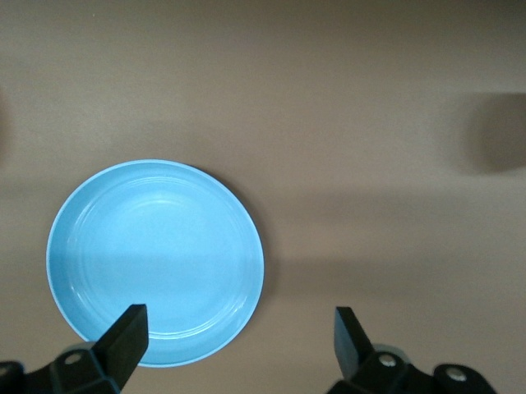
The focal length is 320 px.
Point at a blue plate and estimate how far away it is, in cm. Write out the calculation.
Position in the image: (150, 233)
Edge pixels: (57, 216), (254, 306)
Size in pixels = √((254 − 57)² + (306 − 216)²) = 217 px
True size ≈ 19.9 cm
Depth = focal length × true size ÷ size in pixels = 320 × 19.9 ÷ 217 = 29.3 cm
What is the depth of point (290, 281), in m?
0.32
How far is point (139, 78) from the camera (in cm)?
29.5
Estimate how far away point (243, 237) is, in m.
0.30
